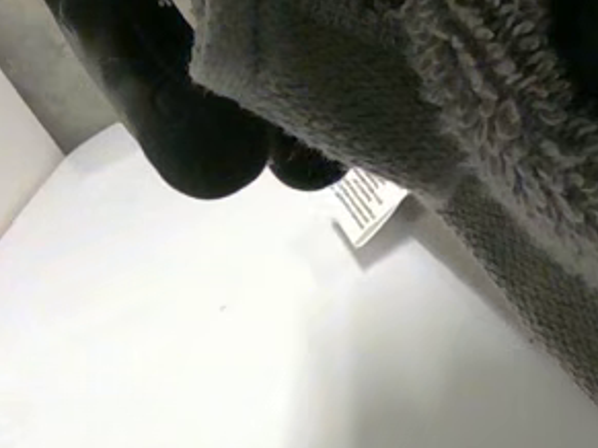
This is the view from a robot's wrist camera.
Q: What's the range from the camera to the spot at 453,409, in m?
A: 0.183 metres.
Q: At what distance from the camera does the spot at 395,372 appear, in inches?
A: 8.2 inches.
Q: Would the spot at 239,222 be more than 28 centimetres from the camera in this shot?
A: Yep.
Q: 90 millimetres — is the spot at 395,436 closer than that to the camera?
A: Nope.
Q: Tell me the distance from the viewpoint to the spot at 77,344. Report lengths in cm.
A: 35.2 centimetres.
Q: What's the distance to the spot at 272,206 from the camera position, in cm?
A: 35.5 centimetres.
